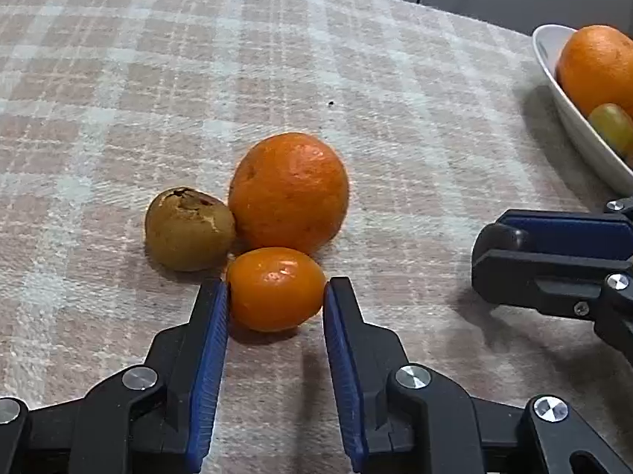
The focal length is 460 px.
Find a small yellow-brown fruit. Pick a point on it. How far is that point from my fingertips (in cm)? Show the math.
Where the fingertips would meet: at (276, 293), depth ≈ 13.1 cm
Small yellow-brown fruit: at (188, 225), depth ≈ 12.7 cm
Forward = object depth - fingertip depth = 12.7 - 13.1 = -0.4 cm
Right of the fingertips ≈ -2.5 cm
Down from the fingertips ≈ -2.0 cm
Total distance = √(forward² + right² + down²) = √((-0.4)² + (-2.5)² + (-2.0)²) = 3.2 cm
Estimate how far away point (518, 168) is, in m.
0.209
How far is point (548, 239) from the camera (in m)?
0.144
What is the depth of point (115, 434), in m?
0.063
